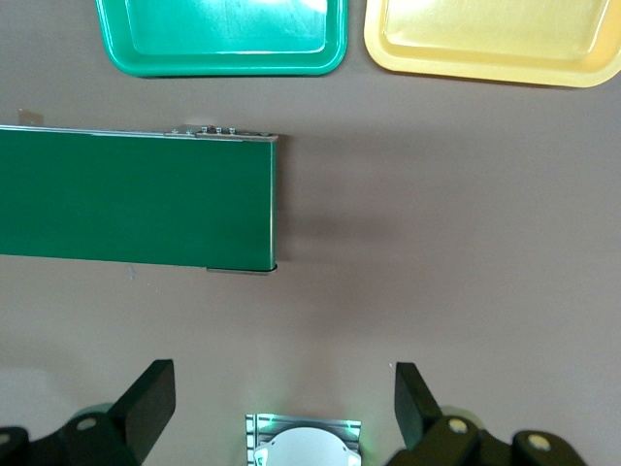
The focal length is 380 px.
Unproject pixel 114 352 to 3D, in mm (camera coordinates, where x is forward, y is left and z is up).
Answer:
(597, 317, -189)

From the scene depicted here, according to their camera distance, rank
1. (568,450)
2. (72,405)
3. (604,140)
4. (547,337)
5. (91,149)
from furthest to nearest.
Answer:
(72,405) > (547,337) > (604,140) > (91,149) > (568,450)

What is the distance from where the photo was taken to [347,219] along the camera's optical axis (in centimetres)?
48.0

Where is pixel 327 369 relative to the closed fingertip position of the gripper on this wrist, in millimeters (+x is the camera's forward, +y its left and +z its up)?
(422, -33, -151)

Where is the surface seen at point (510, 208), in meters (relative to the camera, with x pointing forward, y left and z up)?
(0.462, -0.245, 0.033)

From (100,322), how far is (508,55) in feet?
2.133

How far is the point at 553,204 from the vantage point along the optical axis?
0.457 m

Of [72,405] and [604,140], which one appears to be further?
[72,405]

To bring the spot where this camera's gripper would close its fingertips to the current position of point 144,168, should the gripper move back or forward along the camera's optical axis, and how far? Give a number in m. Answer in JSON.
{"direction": "forward", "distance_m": 0.229}

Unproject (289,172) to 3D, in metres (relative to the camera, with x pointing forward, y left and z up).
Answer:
(0.458, 0.028, 0.076)

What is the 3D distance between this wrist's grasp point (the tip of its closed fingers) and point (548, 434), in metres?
0.099

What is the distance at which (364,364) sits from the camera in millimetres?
578

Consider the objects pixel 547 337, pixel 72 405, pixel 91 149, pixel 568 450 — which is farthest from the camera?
pixel 72 405

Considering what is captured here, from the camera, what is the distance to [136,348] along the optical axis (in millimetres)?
590

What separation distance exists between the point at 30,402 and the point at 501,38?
2.932 ft

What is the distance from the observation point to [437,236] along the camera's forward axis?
1.584ft

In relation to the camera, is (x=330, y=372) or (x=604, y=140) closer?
(x=604, y=140)

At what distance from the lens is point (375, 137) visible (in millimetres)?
436

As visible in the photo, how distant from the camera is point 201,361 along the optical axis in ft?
1.950

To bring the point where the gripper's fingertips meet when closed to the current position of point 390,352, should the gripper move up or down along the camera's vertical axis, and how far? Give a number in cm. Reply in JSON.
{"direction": "down", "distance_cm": 11.9}

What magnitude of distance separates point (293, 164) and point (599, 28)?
1.136ft

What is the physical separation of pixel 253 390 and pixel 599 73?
2.025 ft

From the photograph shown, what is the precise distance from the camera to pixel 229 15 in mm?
392

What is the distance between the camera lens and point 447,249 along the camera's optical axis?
19.27 inches

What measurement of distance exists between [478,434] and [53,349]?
693mm

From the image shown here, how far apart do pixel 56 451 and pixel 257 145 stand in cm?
31.8
